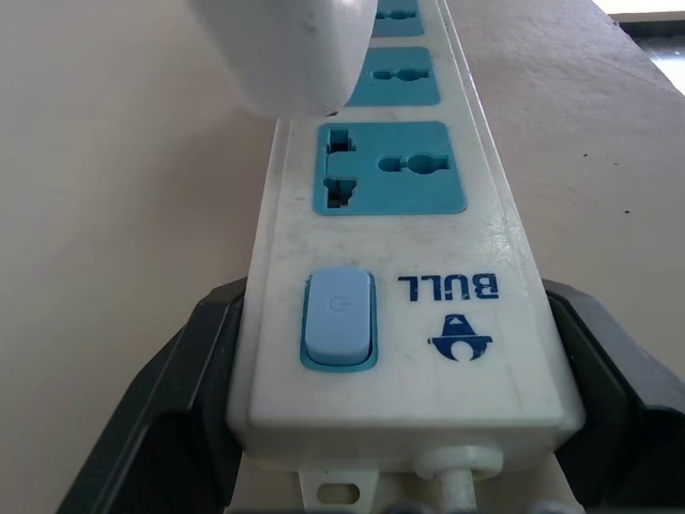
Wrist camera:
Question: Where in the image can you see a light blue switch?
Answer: (339,317)

